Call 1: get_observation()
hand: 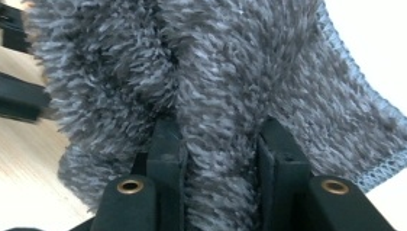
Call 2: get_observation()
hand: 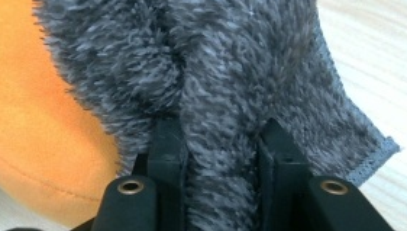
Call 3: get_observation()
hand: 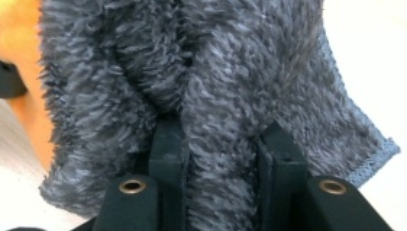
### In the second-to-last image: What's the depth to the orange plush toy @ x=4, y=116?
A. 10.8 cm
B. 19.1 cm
A

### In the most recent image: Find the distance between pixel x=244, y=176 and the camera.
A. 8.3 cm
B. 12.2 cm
A

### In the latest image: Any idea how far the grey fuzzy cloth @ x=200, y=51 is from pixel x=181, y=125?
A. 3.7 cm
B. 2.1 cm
B

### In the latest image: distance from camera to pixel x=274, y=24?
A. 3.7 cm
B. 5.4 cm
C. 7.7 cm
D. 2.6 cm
C

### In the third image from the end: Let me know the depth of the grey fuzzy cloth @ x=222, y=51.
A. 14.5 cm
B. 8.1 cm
B

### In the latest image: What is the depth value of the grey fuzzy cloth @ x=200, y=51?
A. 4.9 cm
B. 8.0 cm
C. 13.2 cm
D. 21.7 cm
B

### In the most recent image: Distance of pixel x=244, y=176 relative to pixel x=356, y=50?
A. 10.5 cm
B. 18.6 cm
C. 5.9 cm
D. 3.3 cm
B

